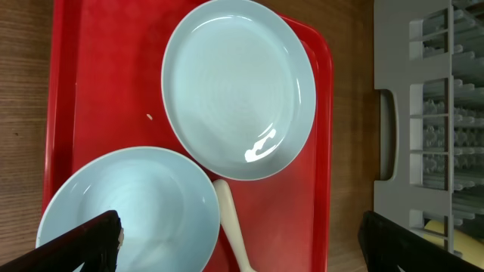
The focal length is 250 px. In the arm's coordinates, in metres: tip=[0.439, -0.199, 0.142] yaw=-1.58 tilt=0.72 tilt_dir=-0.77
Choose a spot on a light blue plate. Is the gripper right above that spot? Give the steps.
Light blue plate: pixel (144, 181)
Spot straight below the gripper: (157, 179)
Error right in the image ≈ -0.011 m
Error up in the image ≈ -0.002 m
Image right, in the arm's axes = (cos(yaw), sin(yaw)) = (cos(-1.58), sin(-1.58)) = (-0.009, -1.000)
Image up, in the arm's axes = (-sin(yaw), cos(yaw)) = (1.000, -0.009)
Move = error right × image right + error up × image up = -0.011 × (-0.009, -1.000) + (-0.002) × (1.000, -0.009) = (-0.002, 0.011) m
New position = tip + move = (0.439, -0.199) + (-0.002, 0.011) = (0.437, -0.188) m
Distance to move = √((-0.002)² + 0.011²) = 0.011 m
Lined up (within 0.02 m)? 0.011 < 0.02, so yes
